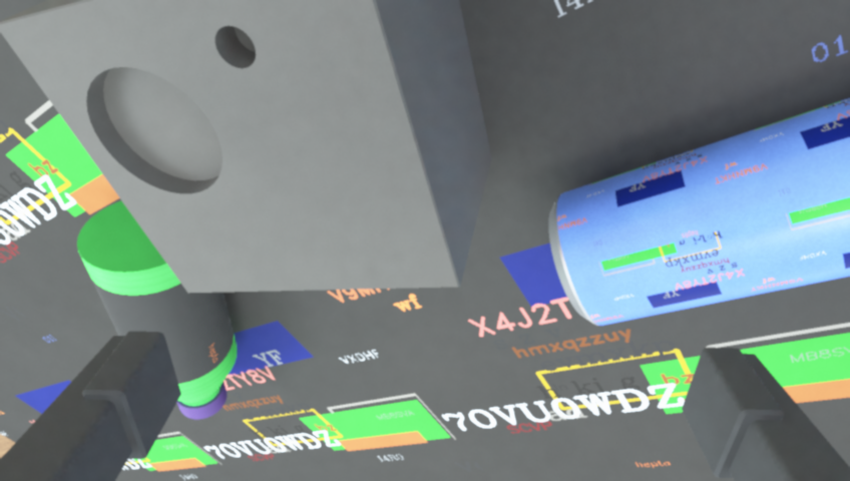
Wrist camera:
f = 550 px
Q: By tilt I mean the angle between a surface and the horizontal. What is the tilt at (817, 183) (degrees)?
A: 48
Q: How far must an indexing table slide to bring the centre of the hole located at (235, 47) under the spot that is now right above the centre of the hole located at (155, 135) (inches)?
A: 1.7
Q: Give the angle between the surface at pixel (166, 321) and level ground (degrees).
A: 37
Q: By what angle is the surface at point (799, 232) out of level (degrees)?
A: 19
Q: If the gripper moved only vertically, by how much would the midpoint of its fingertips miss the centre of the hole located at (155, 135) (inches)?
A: 3.7
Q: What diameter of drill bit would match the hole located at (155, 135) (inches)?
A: 1.6
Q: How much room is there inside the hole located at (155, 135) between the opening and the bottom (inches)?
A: 0.3
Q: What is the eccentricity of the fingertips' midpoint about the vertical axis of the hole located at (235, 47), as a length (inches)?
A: 2.7
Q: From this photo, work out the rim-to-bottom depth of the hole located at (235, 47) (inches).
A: 0.4
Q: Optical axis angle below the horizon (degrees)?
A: 47
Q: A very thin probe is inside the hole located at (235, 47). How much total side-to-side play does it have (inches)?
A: 0.4
